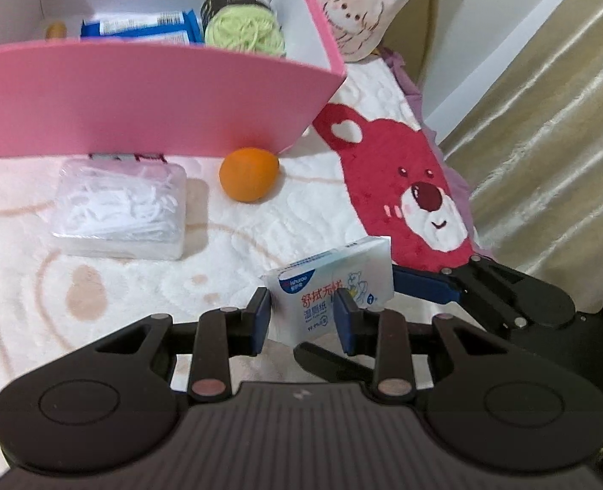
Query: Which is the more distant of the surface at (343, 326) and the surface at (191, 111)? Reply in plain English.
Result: In this photo, of the surface at (343, 326) and the surface at (191, 111), the more distant one is the surface at (191, 111).
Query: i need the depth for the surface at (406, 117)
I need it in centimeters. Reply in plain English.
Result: Judging by eye, the surface at (406, 117) is 38.9 cm from the camera.
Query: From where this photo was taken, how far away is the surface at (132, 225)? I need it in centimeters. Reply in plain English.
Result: The surface at (132, 225) lies at roughly 17.6 cm from the camera.
